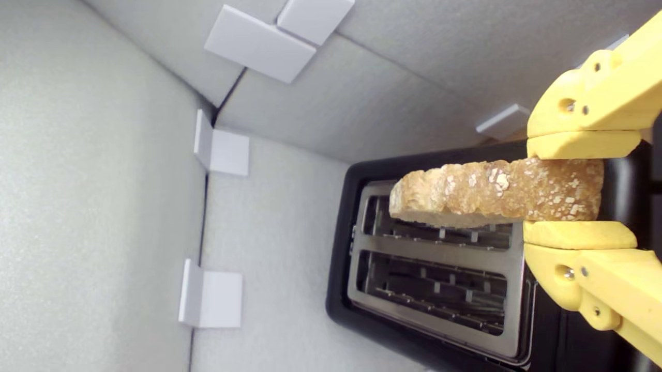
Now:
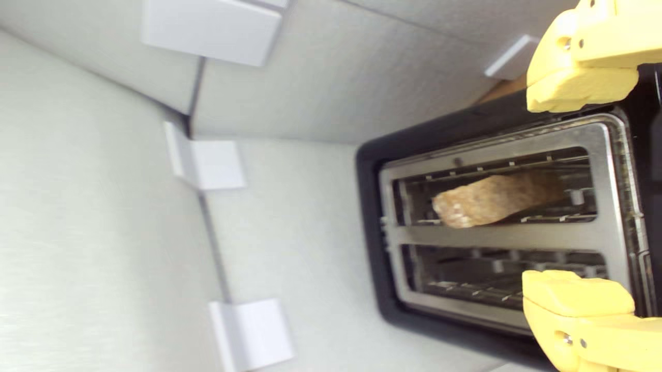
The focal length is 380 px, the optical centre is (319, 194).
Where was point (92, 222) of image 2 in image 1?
[120, 168]
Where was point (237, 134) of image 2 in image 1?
[251, 130]
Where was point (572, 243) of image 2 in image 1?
[488, 265]
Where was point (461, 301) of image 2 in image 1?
[396, 304]
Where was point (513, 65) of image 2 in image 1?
[501, 127]
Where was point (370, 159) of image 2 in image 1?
[358, 176]
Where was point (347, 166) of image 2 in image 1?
[337, 179]
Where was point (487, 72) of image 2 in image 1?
[478, 128]
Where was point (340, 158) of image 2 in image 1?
[332, 171]
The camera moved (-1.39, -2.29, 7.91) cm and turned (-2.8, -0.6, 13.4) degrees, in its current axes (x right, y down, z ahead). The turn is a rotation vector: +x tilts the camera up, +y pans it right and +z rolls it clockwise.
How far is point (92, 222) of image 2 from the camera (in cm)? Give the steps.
Same point in image 1: (120, 168)
Lens distortion: small
Corrected for the turn = (120, 168) rotated by (2.8, 0.6, -13.4) degrees = (122, 196)
Shift in x = 122 − 92 = 30 px
Pixels from centre = 122 − 319 = -197 px
Depth = (focal length × move right − pixels from centre × move ahead) ÷ shift = (380 × (-1.39) − (-197) × 7.91) ÷ 30 = (-528.2 − (-1558.27)) ÷ 30 = 1030.07 ÷ 30 = 34.3 cm
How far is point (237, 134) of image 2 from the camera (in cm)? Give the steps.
Same point in image 1: (251, 130)
Lens distortion: small
Corrected for the turn = (251, 130) rotated by (2.8, 0.6, -13.4) degrees = (239, 128)
Shift in y = 128 − 134 = -6 px, too small to triangulate
Depth ≈ 59.6 cm
